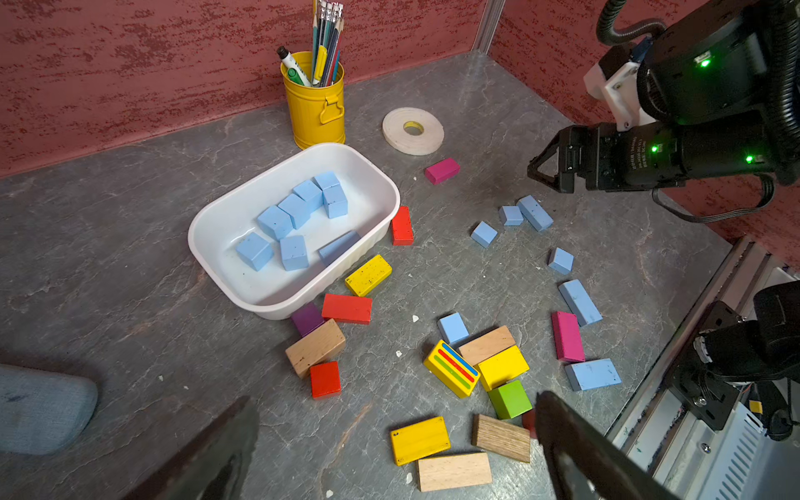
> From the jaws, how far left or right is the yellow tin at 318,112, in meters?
left by 0.120
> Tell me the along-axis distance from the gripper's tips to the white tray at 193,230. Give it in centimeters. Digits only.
23.2
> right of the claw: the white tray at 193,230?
no
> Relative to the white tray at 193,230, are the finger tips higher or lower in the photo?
lower
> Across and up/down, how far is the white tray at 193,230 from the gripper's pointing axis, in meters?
left by 0.232, down by 0.040
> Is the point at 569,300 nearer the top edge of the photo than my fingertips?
yes
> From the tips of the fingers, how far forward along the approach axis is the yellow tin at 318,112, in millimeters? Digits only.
410
